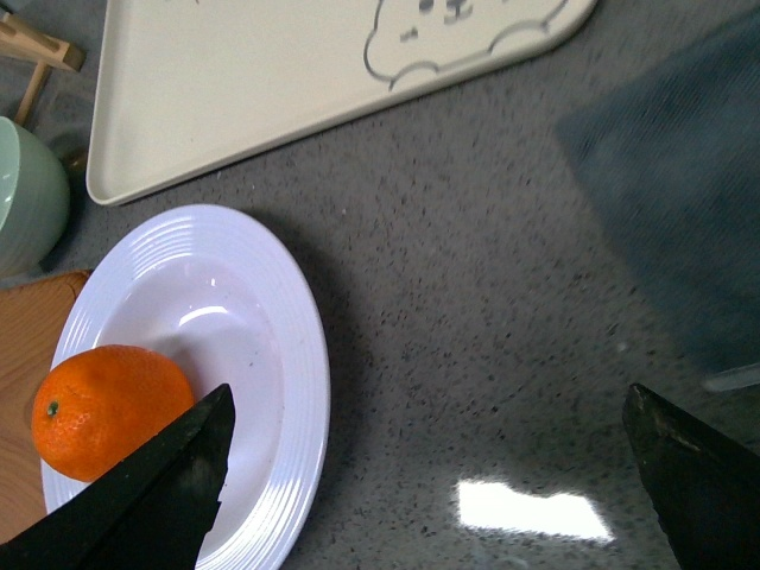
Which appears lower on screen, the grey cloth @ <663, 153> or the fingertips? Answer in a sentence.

In the shot, the fingertips appear lower than the grey cloth @ <663, 153>.

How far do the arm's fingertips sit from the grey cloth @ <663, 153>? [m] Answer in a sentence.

The gap is 0.15 metres.

